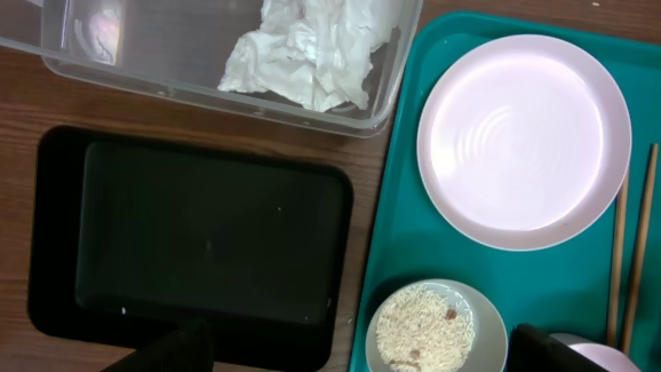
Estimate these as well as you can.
Describe the move, relative to the hand, that would put the fingertips at the crumpled white napkin located at x=310, y=52. 3.9 cm to the left, then 5.4 cm up, then 23.6 cm forward.
Operator check: the round pale pink plate located at x=524, y=141 left or right of TCP? Right.
I'm aiming for the shallow black tray located at x=202, y=242: left or right from here? Left.
How much does the wrist need to advance for the fingertips to be even with the shallow black tray located at x=202, y=242? 23.1 cm.
Forward distance along the gripper's pointing direction, fingertips to the round pale pink plate located at x=524, y=141? 25.7 cm.
